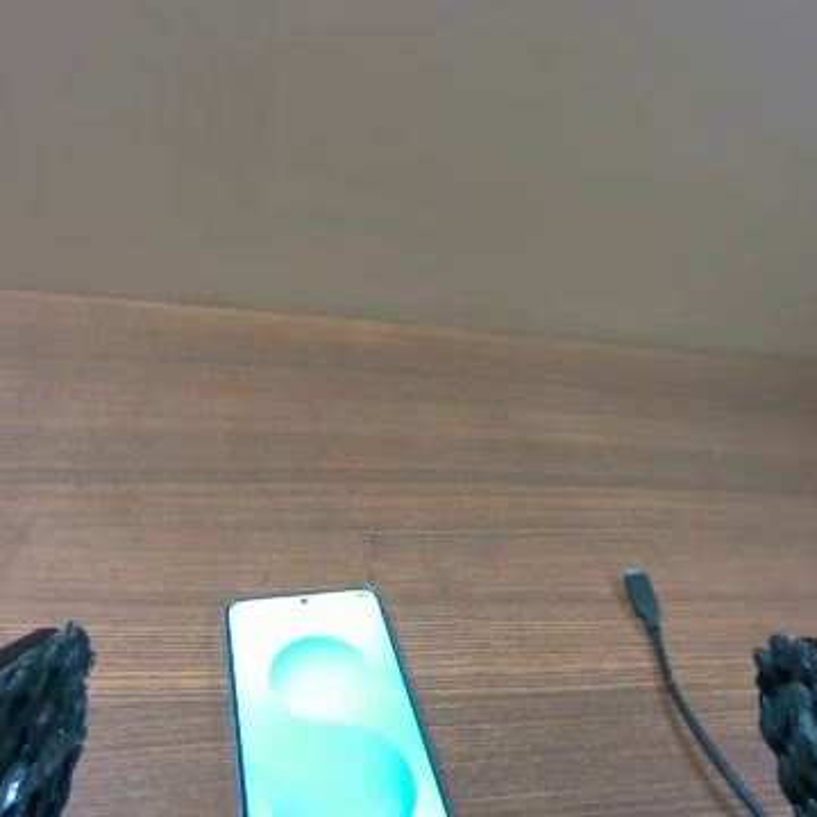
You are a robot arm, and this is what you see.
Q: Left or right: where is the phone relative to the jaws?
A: left
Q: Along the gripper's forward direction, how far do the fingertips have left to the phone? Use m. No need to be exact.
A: 0.11
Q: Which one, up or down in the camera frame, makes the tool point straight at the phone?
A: down
